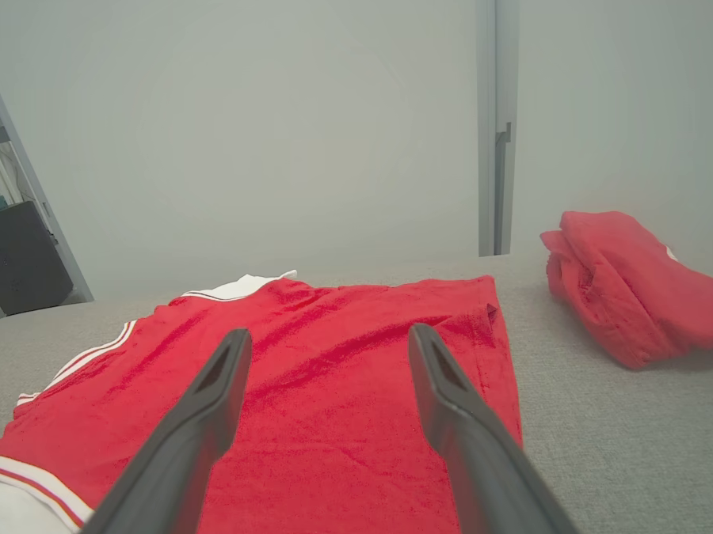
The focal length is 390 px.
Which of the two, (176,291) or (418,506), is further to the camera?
(176,291)

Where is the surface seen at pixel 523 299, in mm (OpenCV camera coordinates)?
(168, 34, 410)

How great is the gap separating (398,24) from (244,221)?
1.524 feet

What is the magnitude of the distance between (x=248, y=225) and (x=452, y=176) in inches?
17.10

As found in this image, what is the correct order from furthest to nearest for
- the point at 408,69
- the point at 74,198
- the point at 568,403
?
1. the point at 74,198
2. the point at 408,69
3. the point at 568,403

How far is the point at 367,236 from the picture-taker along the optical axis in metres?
0.85

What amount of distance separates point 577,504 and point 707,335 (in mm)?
157

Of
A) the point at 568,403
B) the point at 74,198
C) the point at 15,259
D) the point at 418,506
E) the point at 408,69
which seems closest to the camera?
the point at 418,506

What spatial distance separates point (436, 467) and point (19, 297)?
1.84 meters

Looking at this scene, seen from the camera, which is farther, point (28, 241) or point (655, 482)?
point (28, 241)

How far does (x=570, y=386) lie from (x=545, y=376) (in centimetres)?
1.8

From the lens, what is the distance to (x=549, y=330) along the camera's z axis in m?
0.35

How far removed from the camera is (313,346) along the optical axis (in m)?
0.35

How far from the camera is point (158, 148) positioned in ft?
2.63

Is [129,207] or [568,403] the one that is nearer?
[568,403]

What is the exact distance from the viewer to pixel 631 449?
234 millimetres

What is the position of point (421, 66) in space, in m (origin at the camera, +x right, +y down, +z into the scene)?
(0.112, -0.351, 0.731)

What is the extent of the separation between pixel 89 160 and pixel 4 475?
0.75 m

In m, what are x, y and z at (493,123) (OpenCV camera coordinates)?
(0.248, -0.259, 0.761)

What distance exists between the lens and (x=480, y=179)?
0.80 meters

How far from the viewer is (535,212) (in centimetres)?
81.7

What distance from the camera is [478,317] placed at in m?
0.34

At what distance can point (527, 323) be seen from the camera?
1.193 ft
